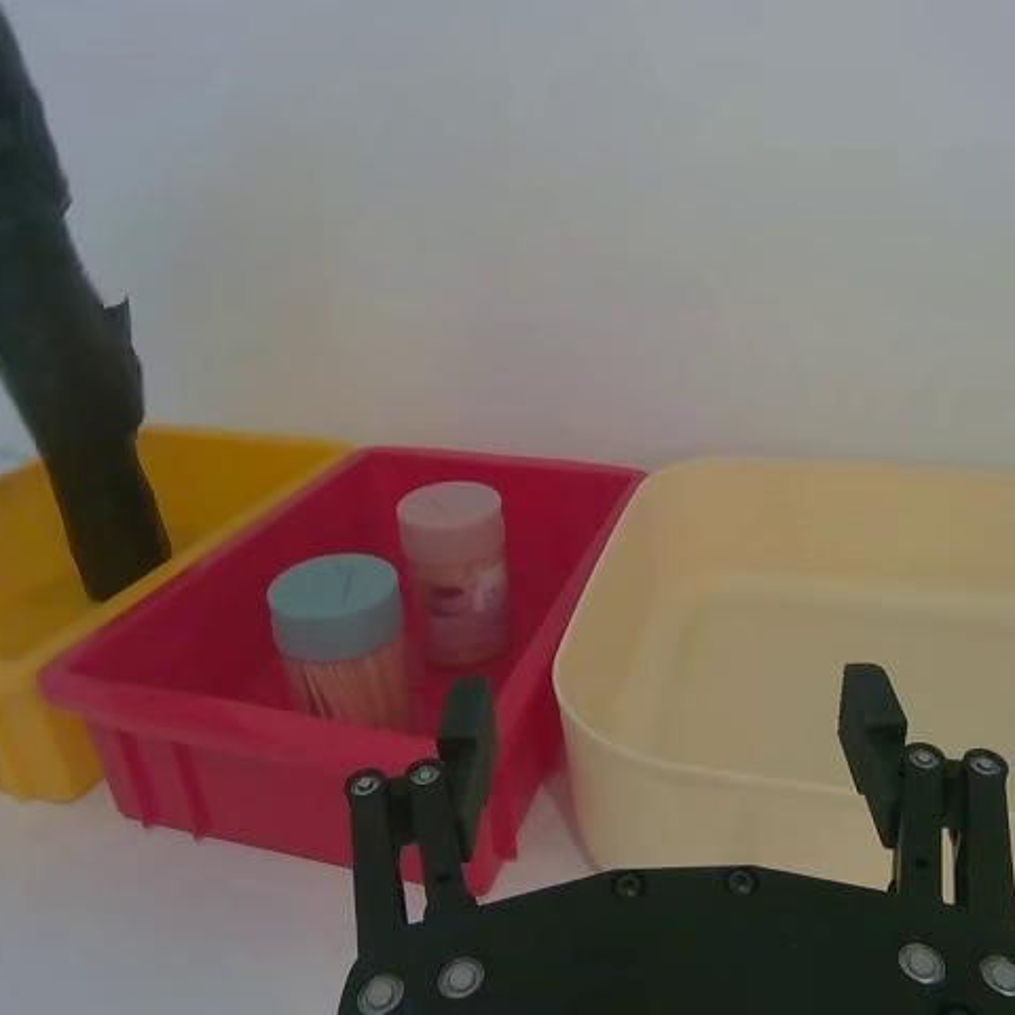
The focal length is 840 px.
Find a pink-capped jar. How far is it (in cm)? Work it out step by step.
Pixel: (451, 523)
Opposite edges: (445, 482), (472, 662)
Span in the image = √((472 − 445)² + (662 − 482)²) = 182 px
True span ≈ 8.7 cm
Depth = focal length × true span ÷ span in the image = 840 × 8.7 ÷ 182 = 40.2 cm
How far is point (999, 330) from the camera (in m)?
0.413
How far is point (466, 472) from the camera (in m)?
0.466
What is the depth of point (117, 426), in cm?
42.4
